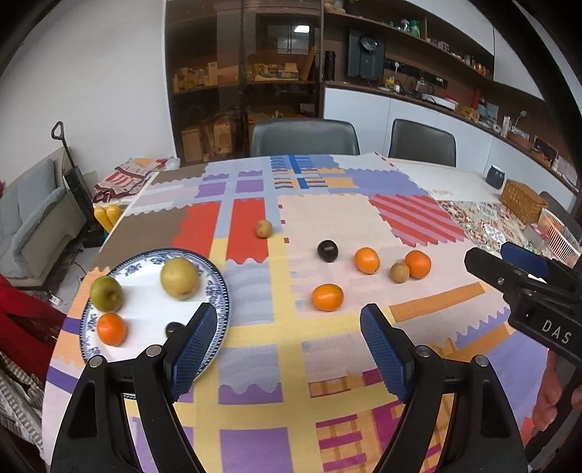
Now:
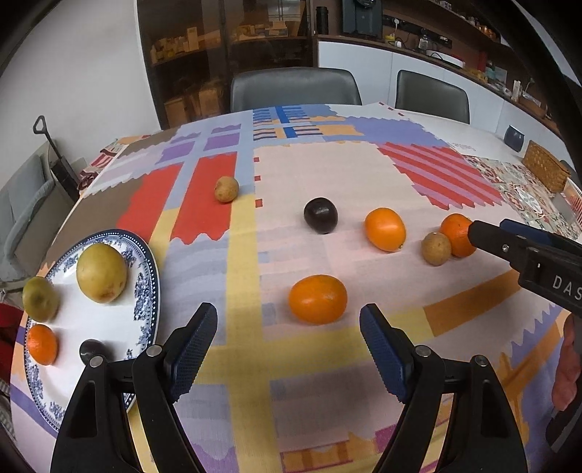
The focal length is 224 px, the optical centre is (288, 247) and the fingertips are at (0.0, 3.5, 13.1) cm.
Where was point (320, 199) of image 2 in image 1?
[327, 241]
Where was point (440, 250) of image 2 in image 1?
[401, 274]
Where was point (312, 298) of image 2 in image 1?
[325, 296]
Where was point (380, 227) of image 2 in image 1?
[364, 259]
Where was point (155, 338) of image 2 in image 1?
[229, 320]
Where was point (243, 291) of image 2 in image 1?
[282, 294]
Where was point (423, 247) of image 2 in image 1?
[391, 272]
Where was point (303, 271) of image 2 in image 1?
[318, 283]
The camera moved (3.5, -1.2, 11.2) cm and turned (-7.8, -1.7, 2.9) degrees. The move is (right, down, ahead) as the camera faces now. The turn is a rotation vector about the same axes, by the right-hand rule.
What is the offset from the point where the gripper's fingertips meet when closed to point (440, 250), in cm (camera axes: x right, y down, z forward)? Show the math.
Match in image 1: (401, 274)
Lens distortion: too large to triangulate
Depth ≈ 14.6 cm
Right of the camera ≈ 11.9 cm
Down from the camera ≈ 0.2 cm
Offset = (right, down, depth) − fingertips = (11.9, 0.2, 14.6) − (0.0, 3.5, 13.1) = (11.9, -3.3, 1.5) cm
Between the fingers? no
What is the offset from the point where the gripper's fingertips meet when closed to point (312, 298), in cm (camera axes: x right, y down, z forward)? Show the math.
Match in image 1: (325, 296)
Lens distortion: small
With the camera's turn undone = (325, 296) rotated by (7.8, 1.7, -2.9) degrees = (333, 263)
Disparity in y = 263 − 298 = -35 px
Pixels from centre = 263 − 247 = 16 px
Depth = (focal length × move down − pixels from centre × move ahead) / disparity = (224 × (-1.2) − 16 × 11.2) / (-35) = (-268.8 − 179.2) / (-35) = -448 / (-35) = 12.8 cm
Right of the camera = (x − centre x) × depth / focal length = (312 − 288) × 12.8 / 224 = 1.4 cm
Down from the camera = (y − centre y) × depth / focal length = (298 − 247) × 12.8 / 224 = 2.9 cm
Offset = (right, down, depth) − fingertips = (1.4, 2.9, 12.8) − (0.0, 3.5, 13.1) = (1.4, -0.6, -0.3) cm
Between the fingers? yes
